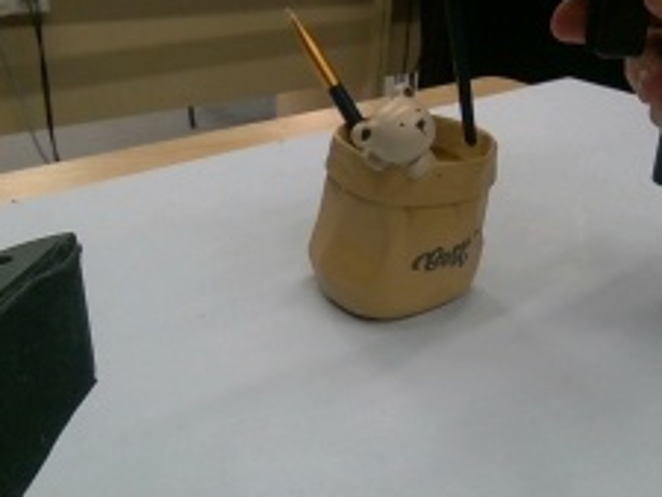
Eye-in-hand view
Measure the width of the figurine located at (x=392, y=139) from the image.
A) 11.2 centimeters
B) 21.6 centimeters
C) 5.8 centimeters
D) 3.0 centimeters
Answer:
D
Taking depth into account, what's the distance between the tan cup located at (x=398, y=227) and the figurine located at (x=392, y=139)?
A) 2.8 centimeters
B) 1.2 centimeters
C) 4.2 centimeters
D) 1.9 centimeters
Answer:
C
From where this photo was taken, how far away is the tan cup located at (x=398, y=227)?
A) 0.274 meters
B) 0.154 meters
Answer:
A
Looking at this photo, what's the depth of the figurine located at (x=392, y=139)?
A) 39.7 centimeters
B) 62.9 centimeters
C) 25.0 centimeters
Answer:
C
